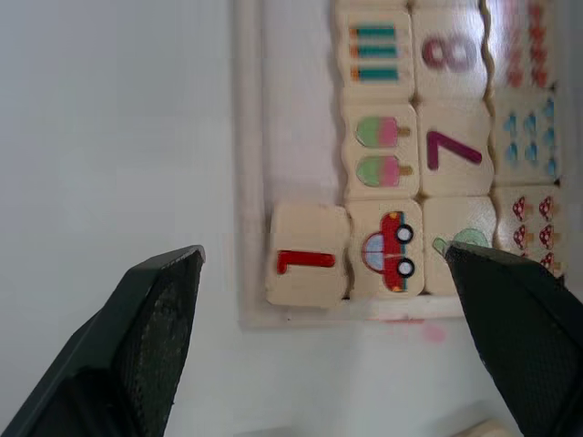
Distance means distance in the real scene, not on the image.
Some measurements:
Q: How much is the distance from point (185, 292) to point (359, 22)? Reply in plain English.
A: Measured in 3D, the distance from point (185, 292) to point (359, 22) is 11.3 centimeters.
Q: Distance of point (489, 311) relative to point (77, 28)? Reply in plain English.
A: As the crow flies, point (77, 28) to point (489, 311) is 15.9 centimeters.
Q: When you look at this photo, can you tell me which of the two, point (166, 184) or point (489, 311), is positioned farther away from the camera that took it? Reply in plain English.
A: Of the two, point (166, 184) and point (489, 311), the farther is point (166, 184).
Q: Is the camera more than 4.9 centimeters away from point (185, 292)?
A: Yes.
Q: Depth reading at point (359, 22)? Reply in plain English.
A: Point (359, 22) has a depth from the camera of 13.1 centimeters.
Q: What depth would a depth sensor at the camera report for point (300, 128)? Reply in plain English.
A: Point (300, 128) has a depth from the camera of 13.0 centimeters.
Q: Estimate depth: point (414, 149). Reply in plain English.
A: The camera is separated from point (414, 149) by 13.0 centimeters.
